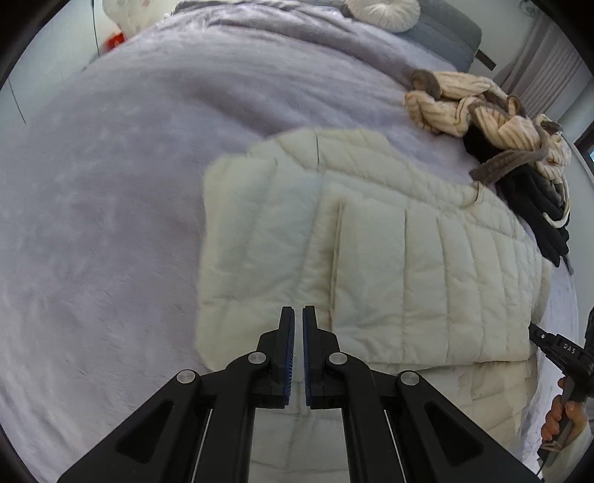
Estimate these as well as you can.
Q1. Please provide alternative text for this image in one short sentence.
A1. A black two-jaw gripper is positioned above a folded, pale quilted item on a bed, with a person's hand visible at the right.

Q2. I'd like the distance from the camera to the lilac bed cover seen at (x=111, y=185).
A2. Maybe 17.5 cm.

Q3. What depth would a depth sensor at the camera report for the surface at (x=309, y=73)?
A3. Roughly 35.4 cm from the viewpoint.

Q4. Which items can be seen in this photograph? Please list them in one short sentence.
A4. The photograph shows a bed with a soft cover, a quilted cream textile item, a round cushion, a striped braided item, dark fabric, a curtain, black gripper jaws and a hand holding a black device.

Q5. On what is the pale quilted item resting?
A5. On the bed

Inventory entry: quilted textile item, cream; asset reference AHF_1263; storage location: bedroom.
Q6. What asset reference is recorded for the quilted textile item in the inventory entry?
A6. The recorded asset reference is AHF_1263.

